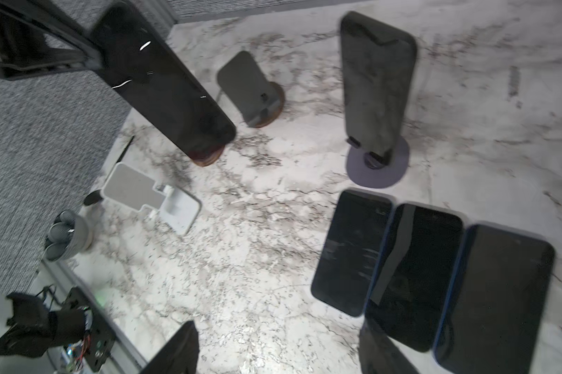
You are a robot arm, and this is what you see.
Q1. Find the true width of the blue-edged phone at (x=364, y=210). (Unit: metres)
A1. 0.069 metres.

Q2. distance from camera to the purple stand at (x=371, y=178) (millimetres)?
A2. 329 millimetres.

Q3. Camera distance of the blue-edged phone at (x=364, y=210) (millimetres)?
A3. 311 millimetres.

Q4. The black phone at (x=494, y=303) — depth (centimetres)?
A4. 23.3 centimetres.

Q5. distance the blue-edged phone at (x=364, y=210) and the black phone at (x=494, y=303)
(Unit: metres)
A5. 0.152 metres.

